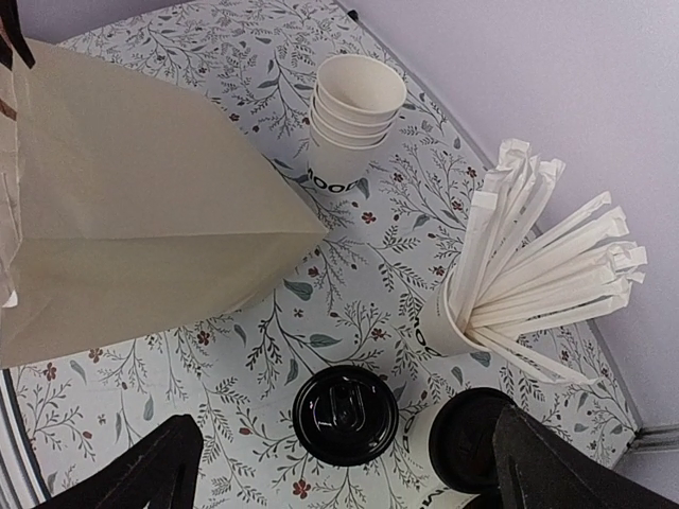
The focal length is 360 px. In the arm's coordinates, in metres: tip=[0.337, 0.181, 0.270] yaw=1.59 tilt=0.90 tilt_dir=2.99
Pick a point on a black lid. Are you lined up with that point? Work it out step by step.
Black lid: pixel (345, 410)
Spot straight below the gripper: (292, 420)
Gap right in the picture ≈ 0.046 m
Gap up in the picture ≈ 0.008 m
Picture right, in the arm's axes = (cos(yaw), sin(yaw)) = (cos(1.59), sin(1.59)) = (-0.019, 1.000)
Picture up, in the arm's axes = (-sin(yaw), cos(yaw)) = (-1.000, -0.019)
Move = gap right · picture right + gap up · picture up = 0.046 · (-0.019, 1.000) + 0.008 · (-1.000, -0.019) = (-0.009, 0.046) m
Target = tip + move = (0.337, 0.181) + (-0.009, 0.046) = (0.328, 0.227) m
Distance to move = √((-0.009)² + 0.046²) = 0.047 m
Lined up (within 0.02 m)? 0.047 ≥ 0.02, so no
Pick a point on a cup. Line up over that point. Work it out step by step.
Cup: pixel (359, 87)
Spot straight below the gripper: (292, 420)
Gap right in the picture ≈ 0.050 m
Gap up in the picture ≈ 0.314 m
Picture right, in the arm's axes = (cos(yaw), sin(yaw)) = (cos(1.59), sin(1.59)) = (-0.019, 1.000)
Picture up, in the arm's axes = (-sin(yaw), cos(yaw)) = (-1.000, -0.019)
Move = gap right · picture right + gap up · picture up = 0.050 · (-0.019, 1.000) + 0.314 · (-1.000, -0.019) = (-0.315, 0.044) m
Target = tip + move = (0.337, 0.181) + (-0.315, 0.044) = (0.022, 0.225) m
Distance to move = √((-0.315)² + 0.044²) = 0.318 m
Lined up before moving (within 0.02 m)? 0.318 ≥ 0.02, so no
